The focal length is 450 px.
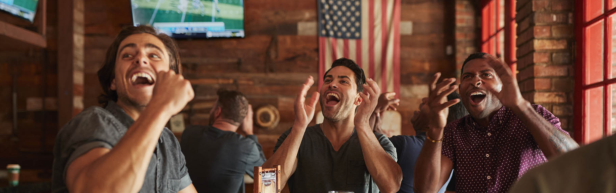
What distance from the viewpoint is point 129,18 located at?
4.90m

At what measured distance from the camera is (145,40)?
59.1 inches

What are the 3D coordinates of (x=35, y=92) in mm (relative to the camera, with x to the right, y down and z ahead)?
(-2945, -38, 4858)

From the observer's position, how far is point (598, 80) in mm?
2623

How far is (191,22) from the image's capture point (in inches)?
184

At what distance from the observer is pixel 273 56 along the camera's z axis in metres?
4.80

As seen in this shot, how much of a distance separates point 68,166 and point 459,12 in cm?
418

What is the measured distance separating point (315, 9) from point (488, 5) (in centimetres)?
173

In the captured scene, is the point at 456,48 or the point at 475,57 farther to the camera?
the point at 456,48

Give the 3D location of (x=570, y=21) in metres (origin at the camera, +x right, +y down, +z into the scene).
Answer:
(1.69, -0.48, 2.87)

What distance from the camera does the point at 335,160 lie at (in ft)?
6.98

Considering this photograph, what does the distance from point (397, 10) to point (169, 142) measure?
12.0ft

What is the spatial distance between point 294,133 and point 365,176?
1.28 feet

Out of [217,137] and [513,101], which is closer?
[513,101]

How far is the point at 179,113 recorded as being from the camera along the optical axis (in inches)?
185

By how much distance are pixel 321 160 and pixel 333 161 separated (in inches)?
2.3

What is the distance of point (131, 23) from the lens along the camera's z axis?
482 centimetres

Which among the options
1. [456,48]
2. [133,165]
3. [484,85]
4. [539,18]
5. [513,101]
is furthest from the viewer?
[456,48]

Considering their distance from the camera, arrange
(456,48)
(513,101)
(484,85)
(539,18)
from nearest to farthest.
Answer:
(513,101) → (484,85) → (539,18) → (456,48)

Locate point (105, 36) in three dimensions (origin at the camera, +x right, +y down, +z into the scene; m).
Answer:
(-2.22, -0.65, 4.92)

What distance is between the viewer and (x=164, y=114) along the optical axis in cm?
117

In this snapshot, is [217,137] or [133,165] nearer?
[133,165]

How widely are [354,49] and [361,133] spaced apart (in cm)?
282
